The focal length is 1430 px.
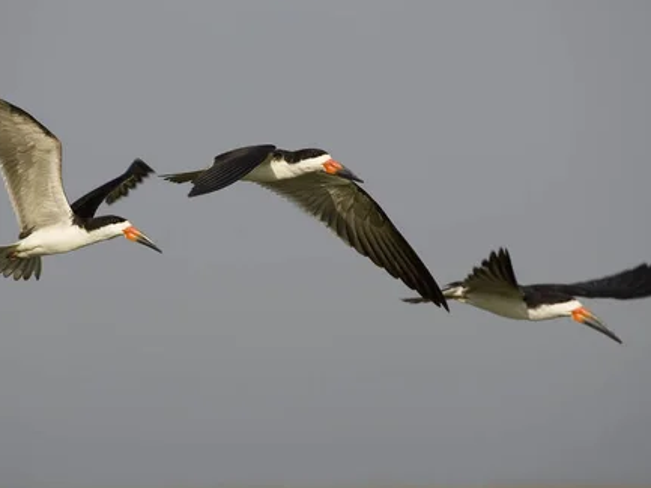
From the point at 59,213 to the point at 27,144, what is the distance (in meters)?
0.92

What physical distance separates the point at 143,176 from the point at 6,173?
146 inches

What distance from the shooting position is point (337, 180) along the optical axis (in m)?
16.9

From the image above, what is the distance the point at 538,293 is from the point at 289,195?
125 inches

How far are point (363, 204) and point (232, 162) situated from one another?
87.4 inches

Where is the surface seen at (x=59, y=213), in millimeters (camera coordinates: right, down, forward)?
(-2958, -334, 15800)

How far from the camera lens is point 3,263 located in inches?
646

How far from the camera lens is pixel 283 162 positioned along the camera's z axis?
53.8 ft

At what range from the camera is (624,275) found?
724 inches

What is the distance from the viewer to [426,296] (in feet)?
54.0

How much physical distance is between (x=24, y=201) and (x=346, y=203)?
379cm

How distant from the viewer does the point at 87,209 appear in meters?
17.1

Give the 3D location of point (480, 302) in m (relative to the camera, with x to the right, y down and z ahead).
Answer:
(1.78, 0.68, 16.54)

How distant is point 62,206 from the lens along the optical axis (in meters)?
15.8

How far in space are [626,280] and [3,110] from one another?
8067mm

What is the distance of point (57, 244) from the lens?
15739 mm

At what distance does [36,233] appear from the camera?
15.8m

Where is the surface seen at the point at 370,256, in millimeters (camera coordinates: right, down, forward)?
(525, 140, 16683)
